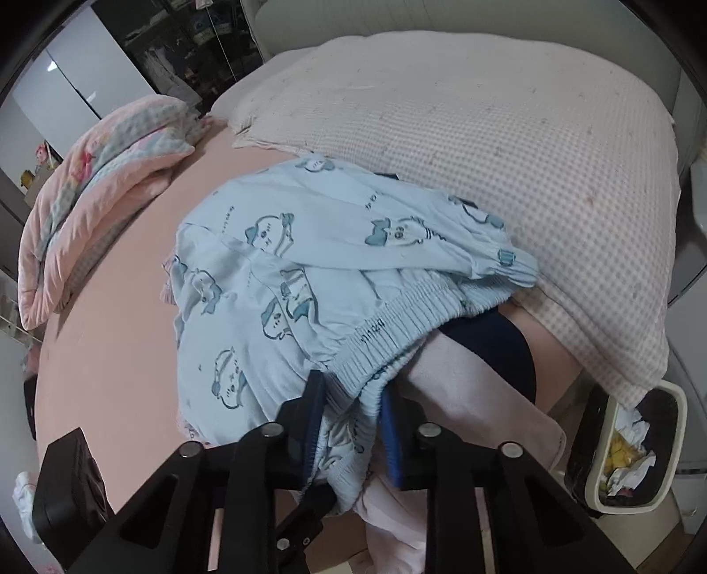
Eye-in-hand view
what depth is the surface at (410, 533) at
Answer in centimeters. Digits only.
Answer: 11.2
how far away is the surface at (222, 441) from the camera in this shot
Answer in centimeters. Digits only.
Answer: 15.7
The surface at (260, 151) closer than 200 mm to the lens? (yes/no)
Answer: no
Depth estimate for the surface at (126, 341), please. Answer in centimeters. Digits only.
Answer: 32.8
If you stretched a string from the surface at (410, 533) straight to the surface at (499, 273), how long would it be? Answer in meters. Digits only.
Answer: 0.143
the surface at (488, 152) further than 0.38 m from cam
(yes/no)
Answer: no
